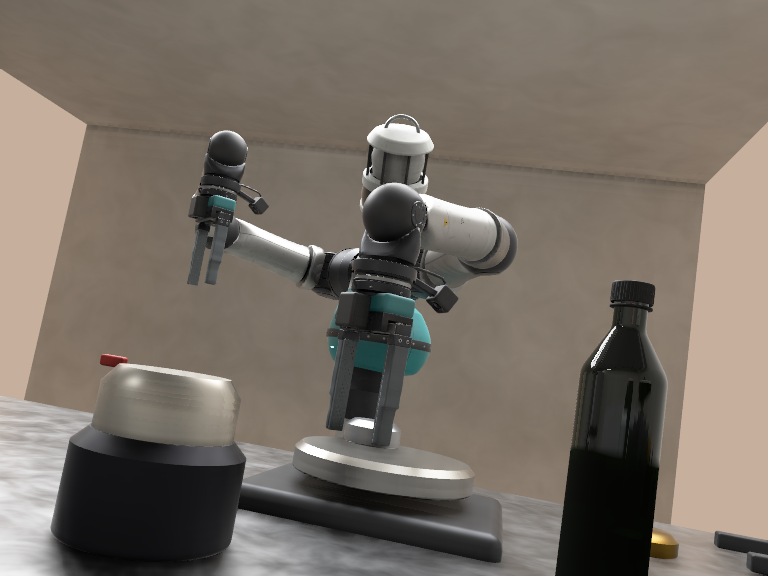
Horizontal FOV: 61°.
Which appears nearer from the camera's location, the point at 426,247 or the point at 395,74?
the point at 426,247

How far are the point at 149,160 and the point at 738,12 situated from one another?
5301mm

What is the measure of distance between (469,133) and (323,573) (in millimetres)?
5175

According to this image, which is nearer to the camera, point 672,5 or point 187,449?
point 187,449

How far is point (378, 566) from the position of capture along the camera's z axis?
455 millimetres

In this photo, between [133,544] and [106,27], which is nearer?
[133,544]

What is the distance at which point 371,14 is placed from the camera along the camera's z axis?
3.789 metres

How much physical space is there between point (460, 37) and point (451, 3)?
34.9 centimetres

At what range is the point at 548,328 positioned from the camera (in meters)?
5.650

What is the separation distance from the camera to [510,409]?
5602mm

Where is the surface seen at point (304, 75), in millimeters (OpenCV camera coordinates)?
(-578, -1544, 4750)

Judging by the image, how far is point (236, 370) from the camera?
6.079 metres

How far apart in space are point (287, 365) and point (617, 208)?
325.7 cm

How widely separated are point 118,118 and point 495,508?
6642mm

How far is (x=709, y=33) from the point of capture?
343.9 centimetres

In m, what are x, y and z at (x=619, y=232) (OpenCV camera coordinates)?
(2.043, -0.481, 5.671)

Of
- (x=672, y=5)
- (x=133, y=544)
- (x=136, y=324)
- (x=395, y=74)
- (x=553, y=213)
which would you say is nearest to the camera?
(x=133, y=544)

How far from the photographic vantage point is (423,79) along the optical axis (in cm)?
450.5

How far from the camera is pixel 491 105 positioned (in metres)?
4.742

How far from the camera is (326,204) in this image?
617.7cm

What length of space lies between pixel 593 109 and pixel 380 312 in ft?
14.222

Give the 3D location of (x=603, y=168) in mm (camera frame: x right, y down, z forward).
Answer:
(1890, -1029, 5628)

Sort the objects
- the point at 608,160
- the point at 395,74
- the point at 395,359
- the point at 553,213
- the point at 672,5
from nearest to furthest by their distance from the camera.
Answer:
the point at 395,359
the point at 672,5
the point at 395,74
the point at 608,160
the point at 553,213
